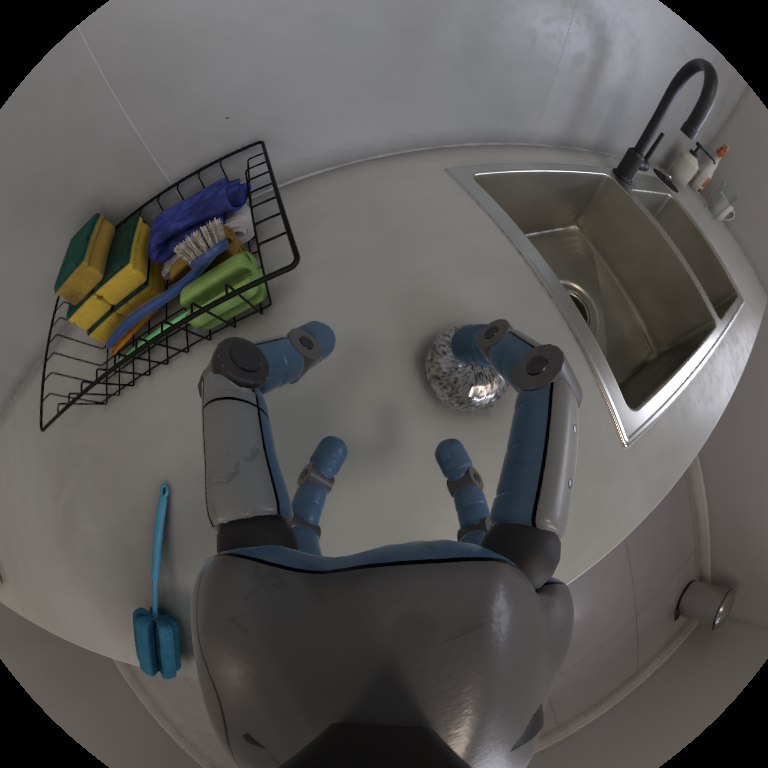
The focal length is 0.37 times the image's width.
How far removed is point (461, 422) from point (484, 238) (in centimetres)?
21.0

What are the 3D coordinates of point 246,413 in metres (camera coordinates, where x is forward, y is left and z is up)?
(0.053, 0.028, -0.006)

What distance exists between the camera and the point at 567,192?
0.388m

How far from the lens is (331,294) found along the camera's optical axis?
264 mm

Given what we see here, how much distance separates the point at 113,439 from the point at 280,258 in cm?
30.2

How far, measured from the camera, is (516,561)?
0.120 ft

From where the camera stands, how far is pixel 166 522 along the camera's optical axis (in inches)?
8.15

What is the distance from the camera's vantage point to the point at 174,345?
0.846 feet

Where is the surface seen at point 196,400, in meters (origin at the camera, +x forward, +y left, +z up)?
(0.240, 0.186, -0.016)

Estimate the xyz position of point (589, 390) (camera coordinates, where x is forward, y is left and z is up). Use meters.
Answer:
(0.231, -0.204, -0.006)

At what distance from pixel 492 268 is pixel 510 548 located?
0.290 metres

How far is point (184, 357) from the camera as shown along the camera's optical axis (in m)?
0.253

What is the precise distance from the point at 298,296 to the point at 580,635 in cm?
167.9

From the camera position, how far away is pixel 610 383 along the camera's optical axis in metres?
0.230

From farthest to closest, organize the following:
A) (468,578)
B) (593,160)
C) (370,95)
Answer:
(593,160)
(370,95)
(468,578)

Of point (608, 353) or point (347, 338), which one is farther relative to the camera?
point (608, 353)

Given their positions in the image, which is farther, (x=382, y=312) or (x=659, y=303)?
(x=659, y=303)

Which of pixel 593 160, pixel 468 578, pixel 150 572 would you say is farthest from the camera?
pixel 593 160

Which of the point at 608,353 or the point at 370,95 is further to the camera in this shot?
the point at 608,353

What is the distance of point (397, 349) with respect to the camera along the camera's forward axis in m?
0.247

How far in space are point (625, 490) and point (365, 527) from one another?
26.2 centimetres

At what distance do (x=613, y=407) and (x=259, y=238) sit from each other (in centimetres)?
43.9

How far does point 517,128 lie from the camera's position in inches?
12.45
